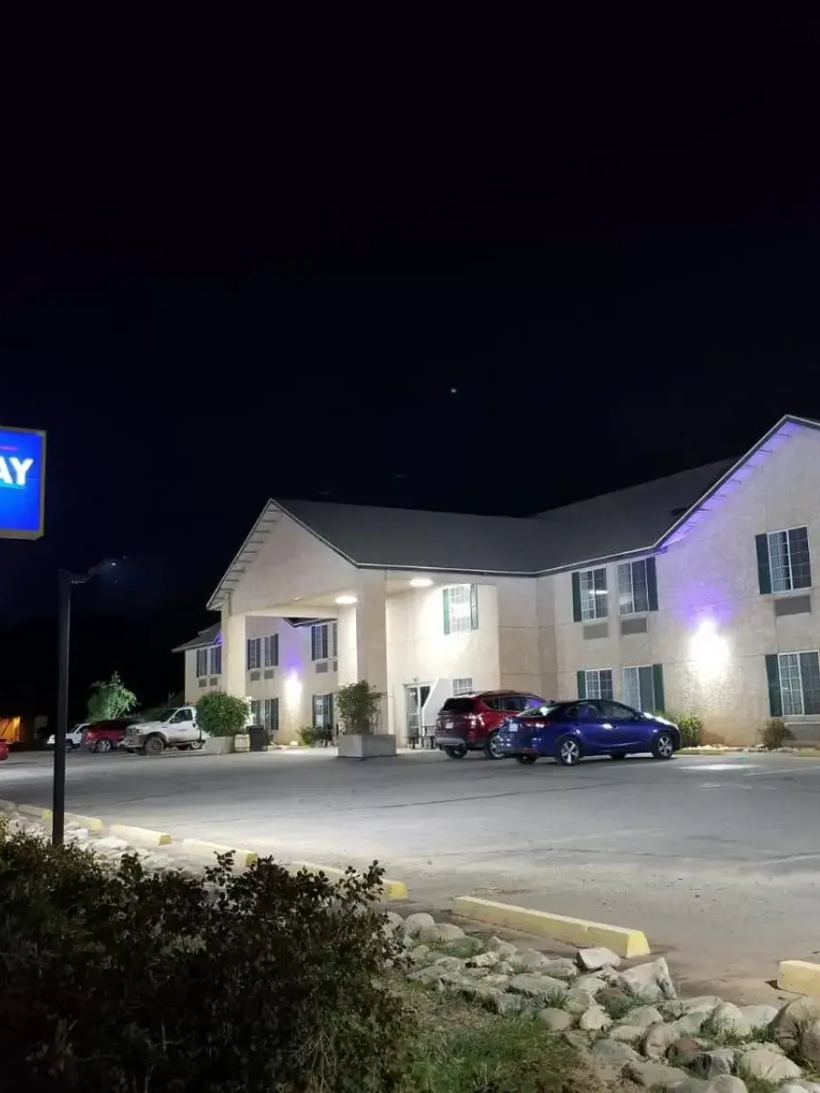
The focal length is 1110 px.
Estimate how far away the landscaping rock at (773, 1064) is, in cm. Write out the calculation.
Edge pixels: (739, 1057), (801, 1072)
True span ≈ 26.4 cm
Apparent span = √((801 - 739)² + (1072 - 1057)²) = 64 px
Distance = focal length × true span / apparent span = 1110 × 26.4 / 64 = 457.9 cm
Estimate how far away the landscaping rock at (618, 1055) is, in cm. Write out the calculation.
Edge pixels: (592, 1046), (639, 1059)
True span ≈ 21.2 cm
Apparent span = √((639 - 592)² + (1059 - 1046)²) = 49 px
Distance = focal length × true span / apparent span = 1110 × 21.2 / 49 = 480.2 cm
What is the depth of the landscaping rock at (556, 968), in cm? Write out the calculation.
Edge pixels: (537, 964), (579, 972)
True span ≈ 25.3 cm
Apparent span = √((579 - 537)² + (972 - 964)²) = 43 px
Distance = focal length × true span / apparent span = 1110 × 25.3 / 43 = 653.1 cm
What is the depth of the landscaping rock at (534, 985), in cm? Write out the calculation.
Edge pixels: (509, 981), (566, 991)
True span ≈ 31.4 cm
Apparent span = √((566 - 509)² + (991 - 981)²) = 58 px
Distance = focal length × true span / apparent span = 1110 × 31.4 / 58 = 600.9 cm
